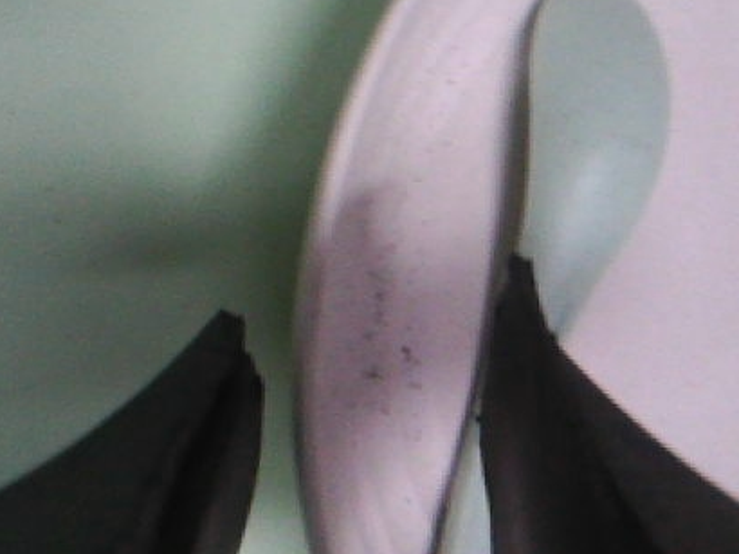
Query: Can you tell me whether point 154,489 or point 390,275 is closer to the camera?
Result: point 154,489
Query: What distance separates point 172,269 from the camera, in cm?
Result: 14.5
Query: If you stretched a string from point 642,83 straight to point 154,489, how long would it be, in cm?
Result: 13.1
Query: What's the depth of point 547,235 in this frame, in cm?
Result: 16.5
Query: How far off is point 280,11 from whoever took this picture, in cm?
Result: 15.0
Query: So how far away from us is point 642,83 in this picture, in cm?
Result: 17.2
